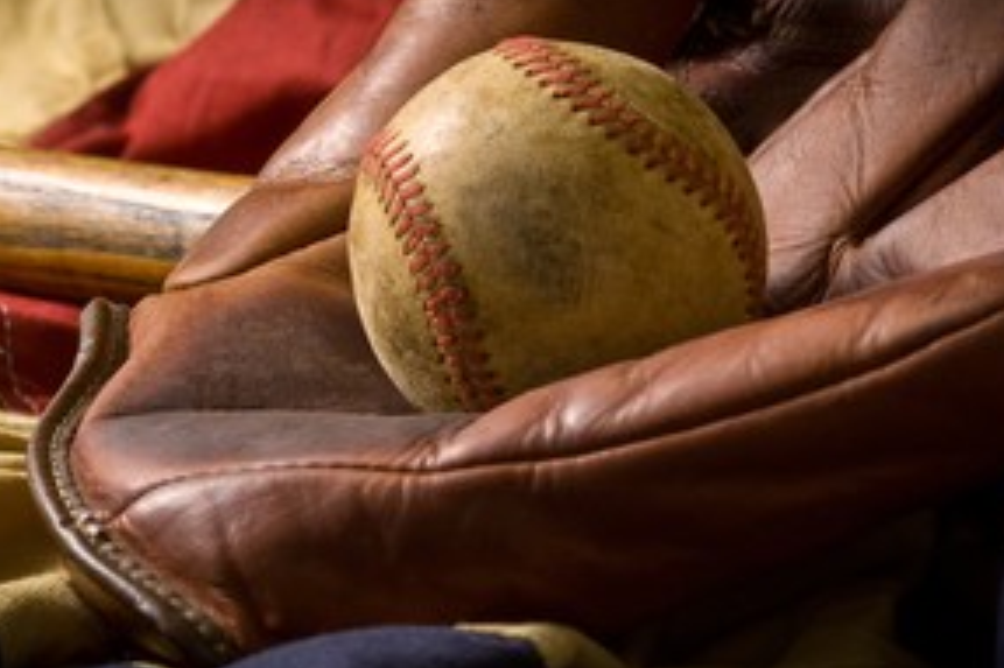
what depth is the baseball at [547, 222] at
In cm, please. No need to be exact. 52cm
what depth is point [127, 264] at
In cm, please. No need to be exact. 68cm
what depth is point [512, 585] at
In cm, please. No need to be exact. 50cm
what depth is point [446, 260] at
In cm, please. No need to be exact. 52cm
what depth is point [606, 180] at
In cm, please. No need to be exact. 52cm
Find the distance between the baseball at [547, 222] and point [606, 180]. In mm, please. 13mm
